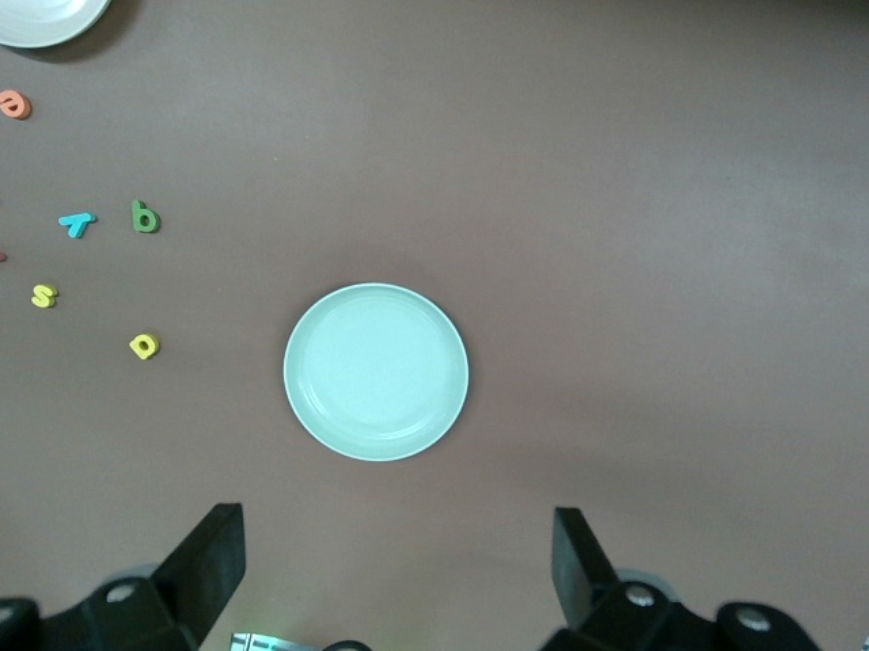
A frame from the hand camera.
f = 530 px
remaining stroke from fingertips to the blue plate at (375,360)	41.8 centimetres
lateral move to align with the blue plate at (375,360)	left 5.4 centimetres
